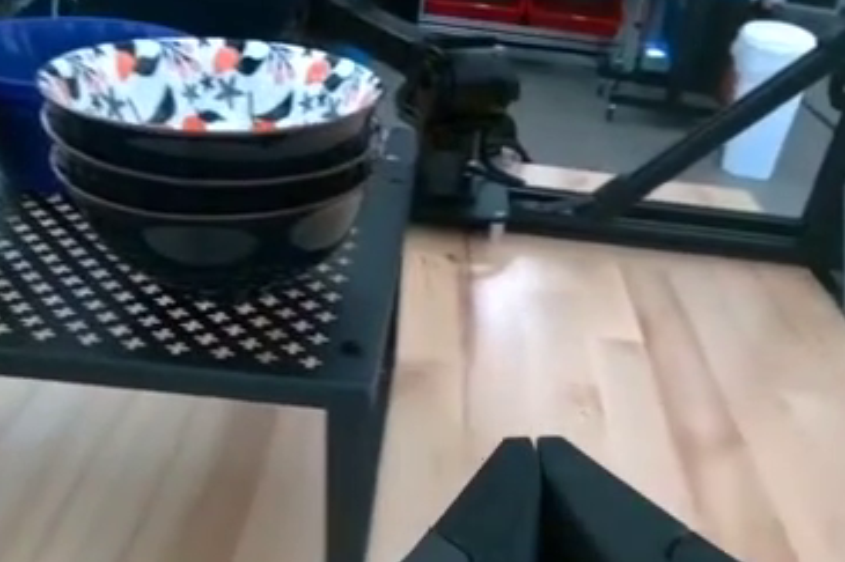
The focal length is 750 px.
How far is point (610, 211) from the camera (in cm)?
70.4
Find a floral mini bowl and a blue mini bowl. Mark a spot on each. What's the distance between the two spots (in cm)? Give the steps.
Floral mini bowl: pixel (200, 105), depth ≈ 31.0 cm
Blue mini bowl: pixel (15, 42), depth ≈ 37.8 cm
Difference in the image plane ≈ 13.2 cm
Depth difference = 37.8 - 31.0 = 6.8 cm
Straight-line distance = √(difference in the image plane² + depth difference²) = √(13.2² + 6.8²) = 14.8 cm
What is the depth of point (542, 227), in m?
0.708
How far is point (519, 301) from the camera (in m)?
0.602
